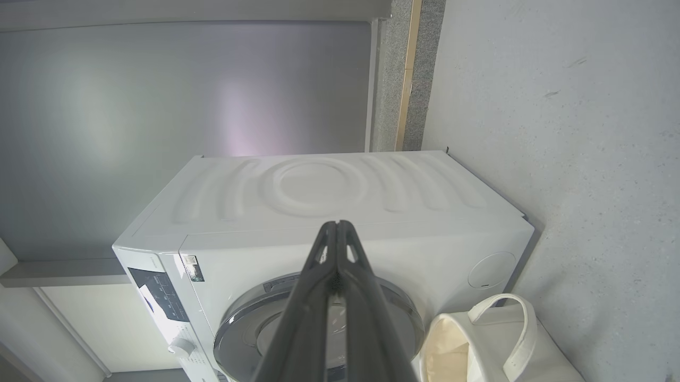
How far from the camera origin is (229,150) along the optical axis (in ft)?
4.132

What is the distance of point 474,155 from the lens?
73.9cm

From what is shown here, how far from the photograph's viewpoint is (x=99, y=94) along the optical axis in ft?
3.563

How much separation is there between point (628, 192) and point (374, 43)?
1029 mm

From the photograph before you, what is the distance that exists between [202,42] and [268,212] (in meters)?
0.916

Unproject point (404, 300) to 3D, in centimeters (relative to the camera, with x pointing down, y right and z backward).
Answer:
(22.4, 13.1, -52.3)

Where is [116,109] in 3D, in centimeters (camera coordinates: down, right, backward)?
(-35.2, -97.9, -112.1)

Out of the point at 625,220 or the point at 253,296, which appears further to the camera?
the point at 253,296

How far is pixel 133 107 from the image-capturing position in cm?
112.8

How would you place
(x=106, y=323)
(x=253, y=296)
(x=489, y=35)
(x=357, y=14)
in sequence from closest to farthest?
(x=253, y=296) < (x=489, y=35) < (x=357, y=14) < (x=106, y=323)

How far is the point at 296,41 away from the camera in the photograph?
110.0cm

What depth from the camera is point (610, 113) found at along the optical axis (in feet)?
1.293

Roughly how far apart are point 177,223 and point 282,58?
0.870m

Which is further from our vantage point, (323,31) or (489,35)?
(323,31)

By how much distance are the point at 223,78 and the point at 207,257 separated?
0.933 meters

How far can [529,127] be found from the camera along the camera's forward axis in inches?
21.82

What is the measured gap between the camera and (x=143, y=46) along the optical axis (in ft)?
3.391

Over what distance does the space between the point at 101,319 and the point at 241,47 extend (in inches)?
67.44

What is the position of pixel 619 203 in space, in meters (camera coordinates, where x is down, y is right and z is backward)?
(0.022, 0.436, -0.386)

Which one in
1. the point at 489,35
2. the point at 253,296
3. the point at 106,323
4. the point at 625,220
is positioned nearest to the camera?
the point at 625,220

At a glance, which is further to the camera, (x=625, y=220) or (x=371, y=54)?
(x=371, y=54)

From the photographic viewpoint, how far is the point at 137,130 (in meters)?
1.168

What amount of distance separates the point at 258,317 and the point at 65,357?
1875 mm
